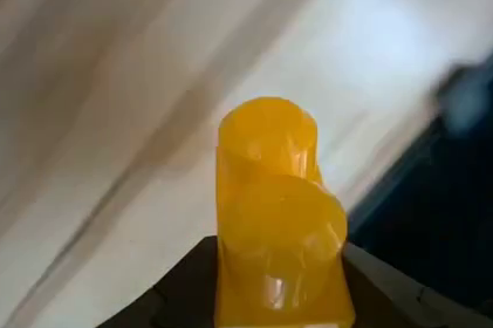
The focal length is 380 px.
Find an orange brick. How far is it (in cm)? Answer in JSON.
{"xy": [276, 236], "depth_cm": 7.4}
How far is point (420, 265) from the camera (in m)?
0.257
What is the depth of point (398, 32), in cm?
17.8
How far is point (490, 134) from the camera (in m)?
0.239
